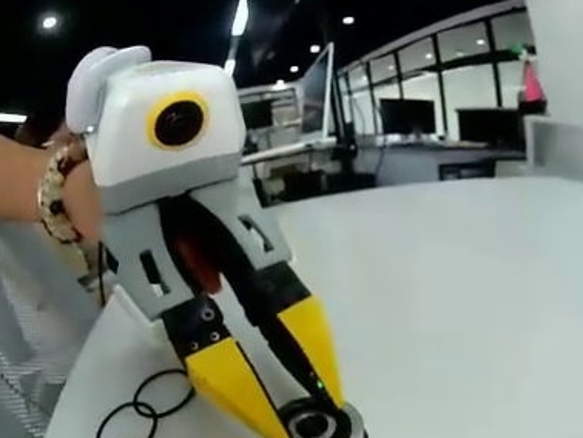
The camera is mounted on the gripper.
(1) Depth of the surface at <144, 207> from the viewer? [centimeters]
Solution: Around 14.6cm.
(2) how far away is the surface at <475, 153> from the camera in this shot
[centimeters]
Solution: Around 197.6cm.
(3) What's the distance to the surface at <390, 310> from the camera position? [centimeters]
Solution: Around 21.9cm.
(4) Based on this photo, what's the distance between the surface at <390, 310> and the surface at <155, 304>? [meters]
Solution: Around 0.165m.
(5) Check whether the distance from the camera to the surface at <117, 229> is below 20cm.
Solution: Yes.
